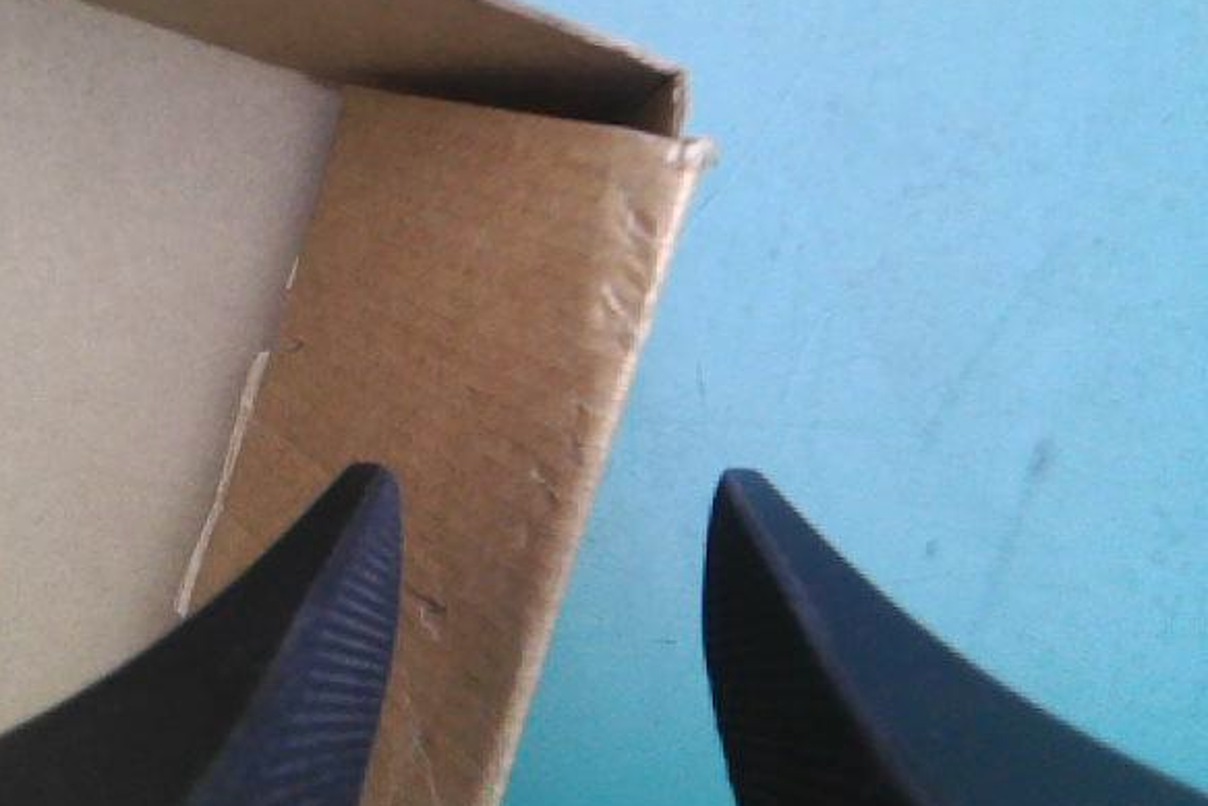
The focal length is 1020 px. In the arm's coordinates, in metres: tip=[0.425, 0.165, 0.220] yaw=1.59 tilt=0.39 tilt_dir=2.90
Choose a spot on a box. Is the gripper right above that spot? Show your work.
Box: at (262, 206)
Where the gripper would land: (531, 492)
Error right in the picture ≈ -0.054 m
Error up in the picture ≈ 0.046 m
Picture right, in the arm's axes = (cos(yaw), sin(yaw)) = (cos(1.59), sin(1.59)) = (-0.019, 1.000)
Picture up, in the arm's axes = (-sin(yaw), cos(yaw)) = (-1.000, -0.019)
Move = error right * picture right + error up * picture up = -0.054 * (-0.019, 1.000) + 0.046 * (-1.000, -0.019) = (-0.045, -0.055) m
New position = tip + move = (0.425, 0.165) + (-0.045, -0.055) = (0.380, 0.110) m
Distance to move = sqrt((-0.045)^2 + (-0.055)^2) = 0.071 m
Lined up (within 0.02 m)? 0.071 >= 0.02, so no
